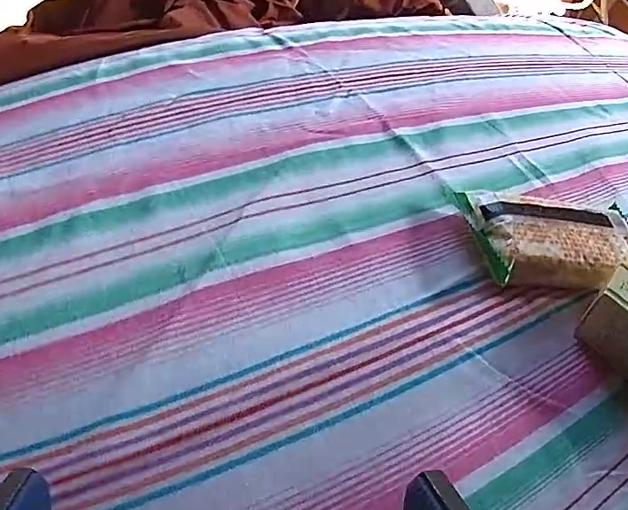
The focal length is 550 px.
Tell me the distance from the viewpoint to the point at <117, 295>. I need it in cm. 20.4 centimeters
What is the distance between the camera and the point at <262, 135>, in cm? 29.2 centimeters
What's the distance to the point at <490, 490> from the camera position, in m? 0.171 meters
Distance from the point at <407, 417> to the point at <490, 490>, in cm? 4.0 centimeters
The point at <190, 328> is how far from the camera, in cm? 19.8 centimeters
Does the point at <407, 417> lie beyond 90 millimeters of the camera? yes
